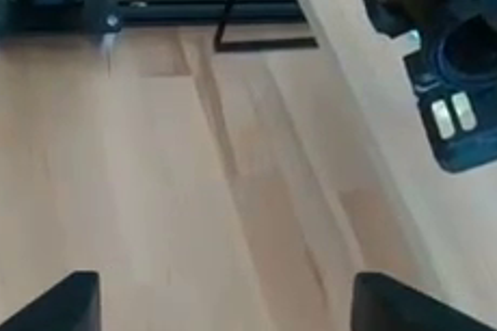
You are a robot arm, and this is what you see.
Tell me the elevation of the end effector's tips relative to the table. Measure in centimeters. 36.0
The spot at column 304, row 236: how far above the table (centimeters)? 0.0
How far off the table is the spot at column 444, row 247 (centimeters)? 14.7
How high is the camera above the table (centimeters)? 45.8
